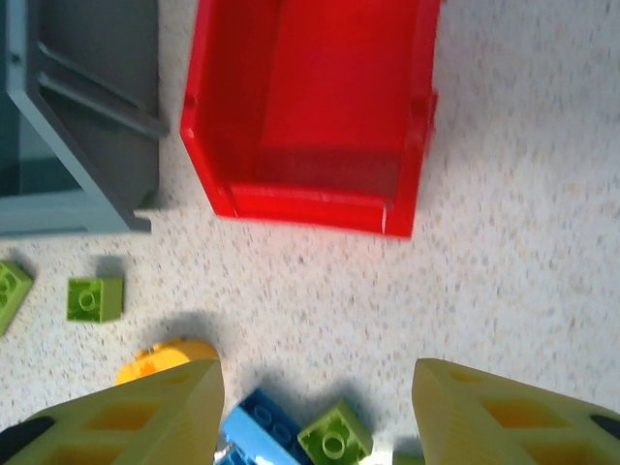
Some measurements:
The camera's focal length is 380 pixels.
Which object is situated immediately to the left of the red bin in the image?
A grey container is situated immediately to the left of the red bin.

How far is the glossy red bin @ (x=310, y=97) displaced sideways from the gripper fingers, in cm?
0.3 to the left

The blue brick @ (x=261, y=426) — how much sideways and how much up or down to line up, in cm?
3.2 to the left, 12.8 down

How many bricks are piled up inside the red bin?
None; the red bin is empty.

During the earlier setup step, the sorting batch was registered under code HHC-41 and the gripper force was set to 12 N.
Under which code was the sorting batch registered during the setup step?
The sorting batch was registered under code HHC-41.

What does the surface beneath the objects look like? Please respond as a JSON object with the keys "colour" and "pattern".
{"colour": "off-white", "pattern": "speckled"}

